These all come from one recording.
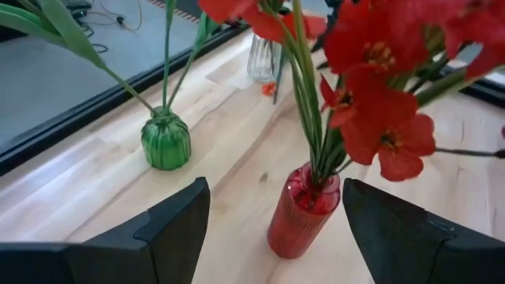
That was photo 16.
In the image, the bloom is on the right.
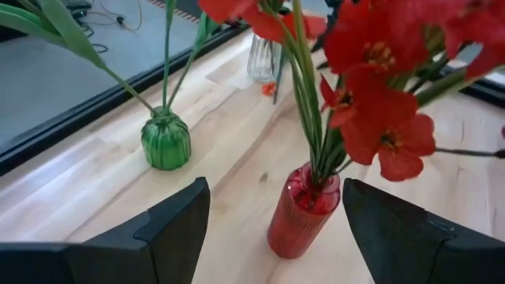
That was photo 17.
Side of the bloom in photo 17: right.
